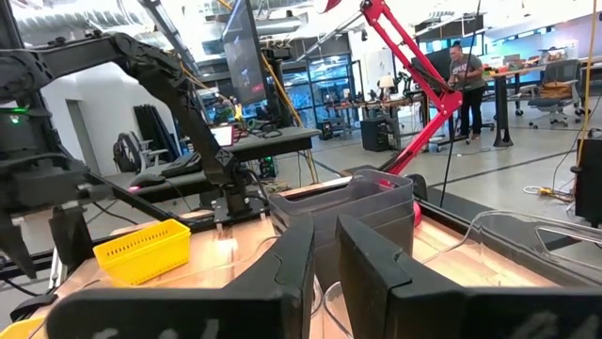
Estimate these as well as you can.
Which is further into the scene, the surface at column 485, row 182 or the surface at column 451, row 27?
The surface at column 451, row 27 is further.
Which is closer: the surface at column 431, row 25, the surface at column 351, row 80?
That's the surface at column 431, row 25.
Can you tell how far the surface at column 313, row 74 is from the camera?
Around 5.10 meters.
Which is closer to the camera if you compare the surface at column 59, row 15 and the surface at column 561, row 212?
Should be the surface at column 561, row 212.
Determine the distance from the surface at column 313, row 74 to the surface at column 485, row 182.
Close to 3.25 meters.
